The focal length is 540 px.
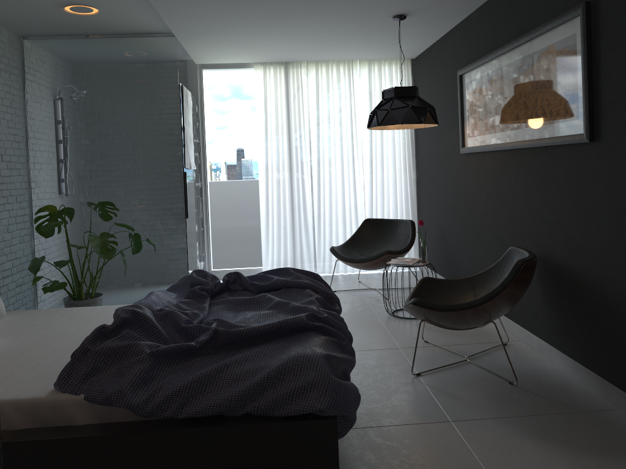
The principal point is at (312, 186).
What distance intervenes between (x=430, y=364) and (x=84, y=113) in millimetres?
3715

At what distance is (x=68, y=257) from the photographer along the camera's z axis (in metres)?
5.01

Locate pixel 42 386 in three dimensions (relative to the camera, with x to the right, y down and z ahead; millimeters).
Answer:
(-1061, 787, 2118)

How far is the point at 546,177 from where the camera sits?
3.31 metres

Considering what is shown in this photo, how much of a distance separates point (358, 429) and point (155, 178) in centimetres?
323

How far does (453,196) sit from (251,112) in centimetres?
259

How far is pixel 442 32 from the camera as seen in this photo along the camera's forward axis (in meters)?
5.05

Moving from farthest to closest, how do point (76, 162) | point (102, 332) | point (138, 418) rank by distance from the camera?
point (76, 162) → point (102, 332) → point (138, 418)

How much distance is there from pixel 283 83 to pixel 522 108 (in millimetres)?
3258

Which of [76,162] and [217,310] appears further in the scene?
[76,162]

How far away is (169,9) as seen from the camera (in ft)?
13.2

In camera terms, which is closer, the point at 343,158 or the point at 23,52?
the point at 23,52

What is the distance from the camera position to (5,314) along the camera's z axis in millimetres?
3240

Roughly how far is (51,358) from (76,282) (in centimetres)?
197

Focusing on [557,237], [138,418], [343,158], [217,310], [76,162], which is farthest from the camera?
[343,158]

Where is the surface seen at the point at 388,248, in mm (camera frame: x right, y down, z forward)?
(786, 645, 5620)

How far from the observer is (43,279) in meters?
4.99

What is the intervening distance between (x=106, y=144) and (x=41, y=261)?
53.2 inches

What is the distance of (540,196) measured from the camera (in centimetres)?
341

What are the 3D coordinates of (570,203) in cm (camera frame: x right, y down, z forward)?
(146, 9, 306)

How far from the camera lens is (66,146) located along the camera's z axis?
497cm

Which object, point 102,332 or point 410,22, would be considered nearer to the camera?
point 102,332

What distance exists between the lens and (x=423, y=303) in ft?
10.3
